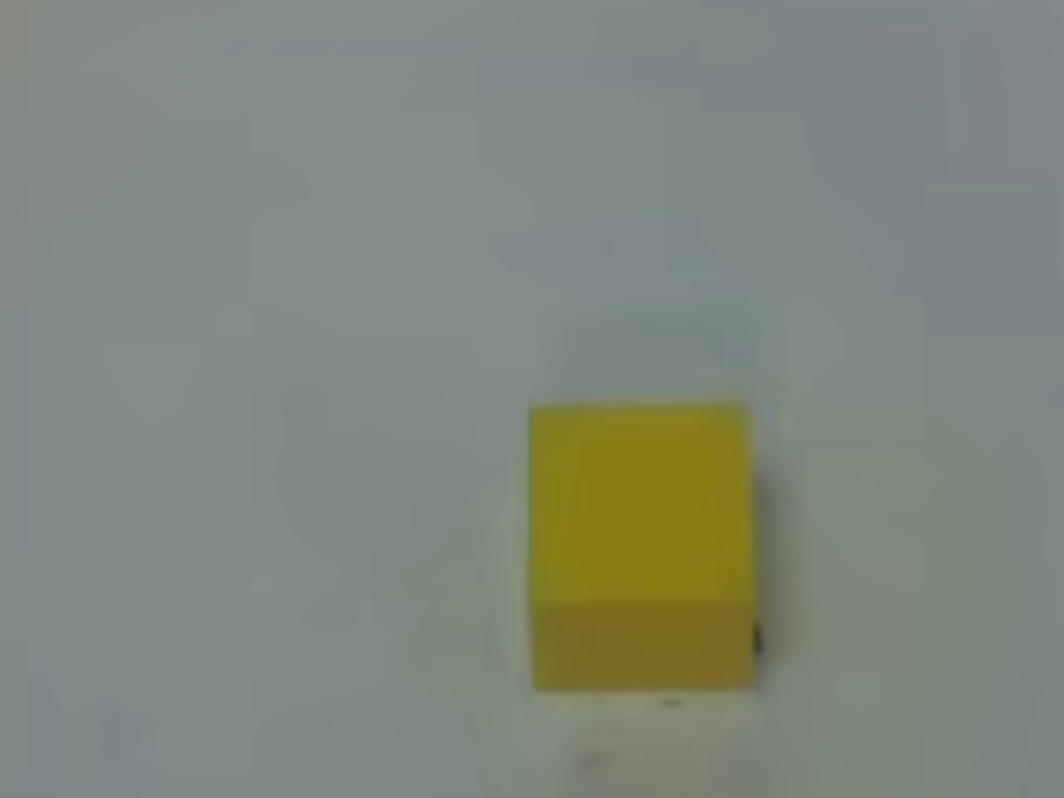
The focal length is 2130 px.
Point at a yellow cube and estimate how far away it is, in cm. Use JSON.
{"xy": [642, 491], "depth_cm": 37.4}
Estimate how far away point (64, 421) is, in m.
0.433
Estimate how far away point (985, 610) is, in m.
0.402
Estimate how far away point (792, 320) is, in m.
0.437
